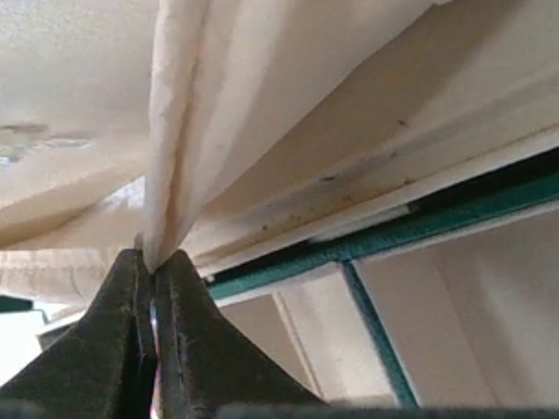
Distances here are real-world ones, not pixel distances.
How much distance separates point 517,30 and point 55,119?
0.076 m

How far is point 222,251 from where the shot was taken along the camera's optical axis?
16.9 centimetres

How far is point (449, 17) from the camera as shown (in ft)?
0.385

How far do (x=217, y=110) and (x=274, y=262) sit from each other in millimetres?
48

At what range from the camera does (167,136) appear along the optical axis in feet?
0.388

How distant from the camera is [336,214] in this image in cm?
14.0

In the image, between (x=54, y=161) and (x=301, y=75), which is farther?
(x=54, y=161)

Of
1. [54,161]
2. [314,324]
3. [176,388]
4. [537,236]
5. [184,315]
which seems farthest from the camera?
[314,324]

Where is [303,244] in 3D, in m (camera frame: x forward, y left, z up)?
(0.150, -0.004, -0.006)

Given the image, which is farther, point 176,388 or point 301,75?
point 301,75

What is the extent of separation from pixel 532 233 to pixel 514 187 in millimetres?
19

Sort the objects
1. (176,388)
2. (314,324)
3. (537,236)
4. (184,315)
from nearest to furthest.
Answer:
1. (176,388)
2. (184,315)
3. (537,236)
4. (314,324)

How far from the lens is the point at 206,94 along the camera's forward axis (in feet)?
0.378

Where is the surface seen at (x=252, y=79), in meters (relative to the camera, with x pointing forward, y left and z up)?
(0.115, 0.004, 0.019)

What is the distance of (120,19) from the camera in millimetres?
106

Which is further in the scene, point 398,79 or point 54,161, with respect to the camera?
point 54,161

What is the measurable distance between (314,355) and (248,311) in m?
0.018

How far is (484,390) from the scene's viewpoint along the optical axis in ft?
0.489

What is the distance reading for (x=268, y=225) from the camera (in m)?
0.157

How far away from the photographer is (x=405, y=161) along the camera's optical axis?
0.421 ft

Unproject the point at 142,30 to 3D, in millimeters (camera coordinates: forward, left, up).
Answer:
(111, 20, 25)

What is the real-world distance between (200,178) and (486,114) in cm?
4.5

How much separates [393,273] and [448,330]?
0.047 feet
